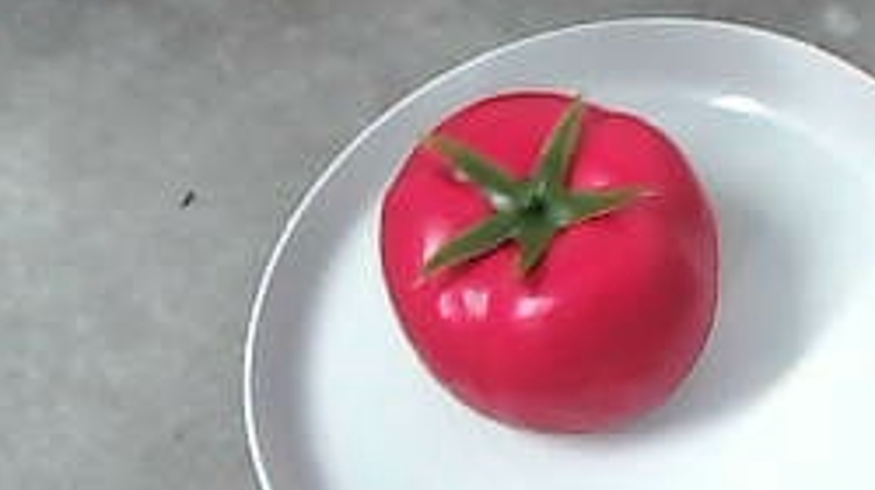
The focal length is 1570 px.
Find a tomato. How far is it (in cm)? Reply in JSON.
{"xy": [551, 229], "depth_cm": 34.5}
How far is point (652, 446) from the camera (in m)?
0.383
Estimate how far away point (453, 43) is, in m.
0.461
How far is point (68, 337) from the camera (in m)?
0.454
